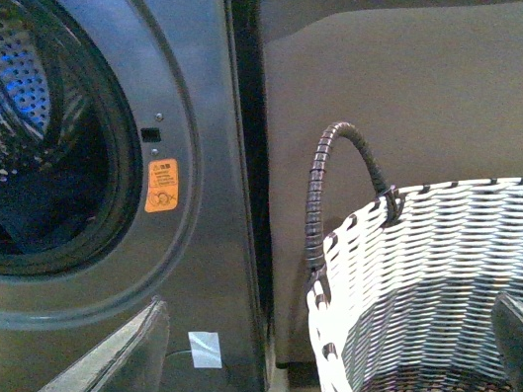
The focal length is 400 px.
d(the dark looped handle at [315, 197], the orange-yellow warning sticker at [161, 186]) = 24.0 cm
the dark looped handle at [315, 197] z-depth = 24.4 cm
camera depth of the orange-yellow warning sticker at [161, 186] = 42.7 cm
the orange-yellow warning sticker at [161, 186] est. width = 3.4 cm
